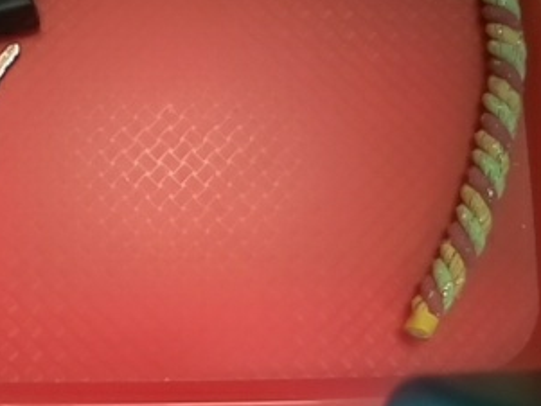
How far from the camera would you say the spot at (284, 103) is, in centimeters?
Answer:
31.7
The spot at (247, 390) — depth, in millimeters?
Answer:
280
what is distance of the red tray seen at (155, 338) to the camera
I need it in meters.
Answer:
0.283
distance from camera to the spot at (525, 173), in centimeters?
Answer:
33.5
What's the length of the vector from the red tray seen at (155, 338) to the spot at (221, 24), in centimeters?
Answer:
16.6
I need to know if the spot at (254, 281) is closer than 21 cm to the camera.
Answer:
no
